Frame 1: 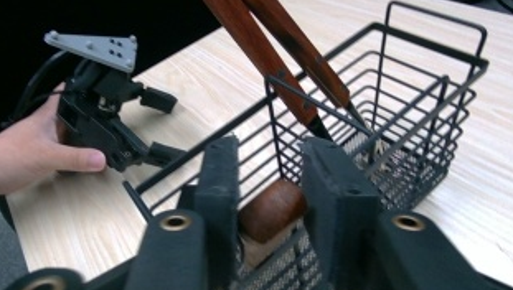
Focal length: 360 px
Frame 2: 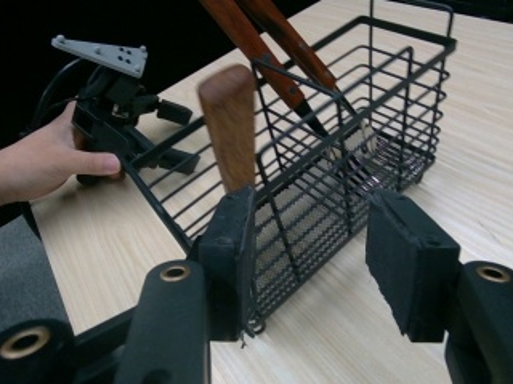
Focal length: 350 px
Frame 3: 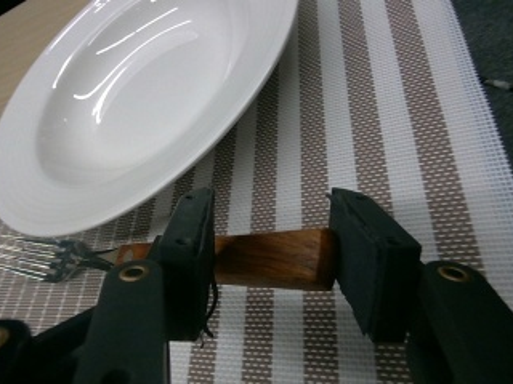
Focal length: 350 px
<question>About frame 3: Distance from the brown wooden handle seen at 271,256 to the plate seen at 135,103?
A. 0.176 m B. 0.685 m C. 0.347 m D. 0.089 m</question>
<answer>A</answer>
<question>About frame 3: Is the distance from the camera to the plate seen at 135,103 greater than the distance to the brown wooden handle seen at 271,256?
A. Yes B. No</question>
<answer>A</answer>
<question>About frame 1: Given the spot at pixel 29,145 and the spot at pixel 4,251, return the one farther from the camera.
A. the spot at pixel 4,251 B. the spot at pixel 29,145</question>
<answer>A</answer>
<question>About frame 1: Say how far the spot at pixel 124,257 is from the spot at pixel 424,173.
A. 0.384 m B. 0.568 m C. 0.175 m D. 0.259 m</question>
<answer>D</answer>
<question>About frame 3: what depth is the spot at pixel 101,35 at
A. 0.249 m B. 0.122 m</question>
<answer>A</answer>
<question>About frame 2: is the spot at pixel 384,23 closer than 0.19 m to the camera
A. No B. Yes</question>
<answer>A</answer>
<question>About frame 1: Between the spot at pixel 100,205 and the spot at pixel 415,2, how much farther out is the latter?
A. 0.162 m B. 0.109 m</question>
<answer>A</answer>
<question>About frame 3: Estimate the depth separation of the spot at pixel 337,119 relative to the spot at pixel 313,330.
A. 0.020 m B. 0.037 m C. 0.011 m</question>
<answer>B</answer>
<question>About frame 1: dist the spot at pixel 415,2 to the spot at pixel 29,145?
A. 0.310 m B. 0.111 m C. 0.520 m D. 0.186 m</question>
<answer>C</answer>
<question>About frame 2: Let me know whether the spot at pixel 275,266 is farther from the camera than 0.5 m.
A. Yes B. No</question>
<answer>B</answer>
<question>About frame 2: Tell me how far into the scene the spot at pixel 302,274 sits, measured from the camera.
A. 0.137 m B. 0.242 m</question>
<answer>B</answer>
